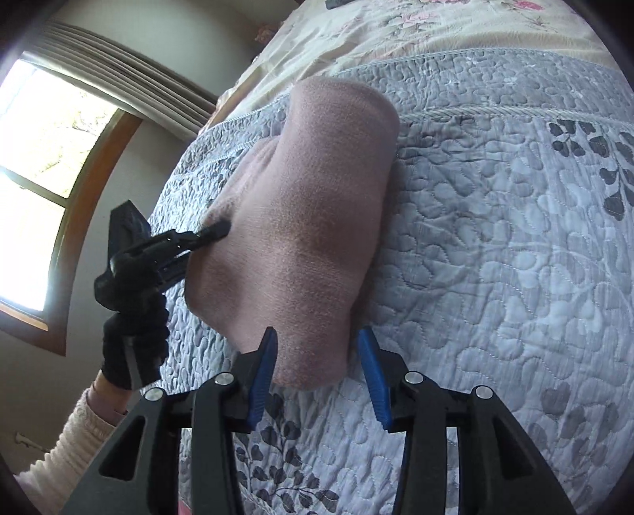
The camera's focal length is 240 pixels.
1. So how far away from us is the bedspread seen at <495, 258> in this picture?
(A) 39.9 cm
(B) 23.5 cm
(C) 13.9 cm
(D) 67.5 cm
C
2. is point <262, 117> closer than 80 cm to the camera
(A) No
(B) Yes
B
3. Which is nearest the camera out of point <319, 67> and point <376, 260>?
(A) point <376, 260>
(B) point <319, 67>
A
